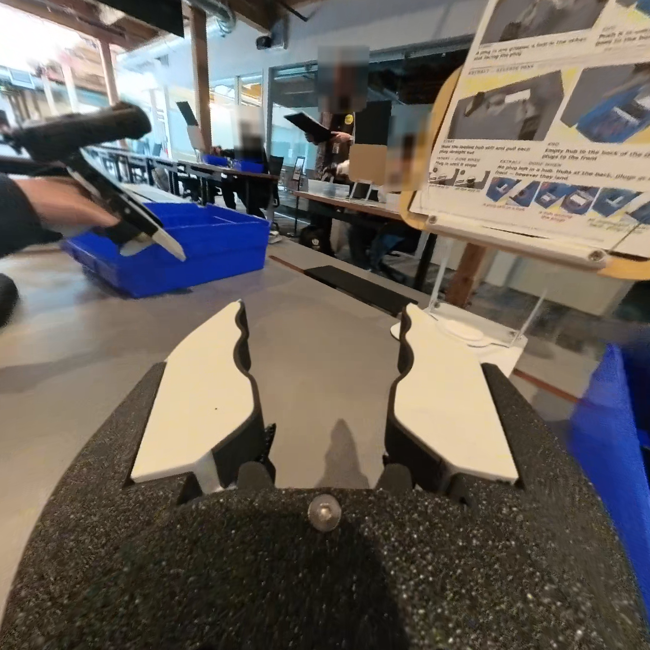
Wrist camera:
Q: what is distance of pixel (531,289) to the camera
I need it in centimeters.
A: Roughly 322 centimeters from the viewpoint.
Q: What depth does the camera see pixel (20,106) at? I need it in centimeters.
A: Roughly 449 centimeters from the viewpoint.
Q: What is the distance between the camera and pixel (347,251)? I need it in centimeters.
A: That's 335 centimeters.
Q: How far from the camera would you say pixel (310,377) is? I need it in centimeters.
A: Estimated at 31 centimeters.
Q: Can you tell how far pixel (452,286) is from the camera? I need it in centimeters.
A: Roughly 246 centimeters.
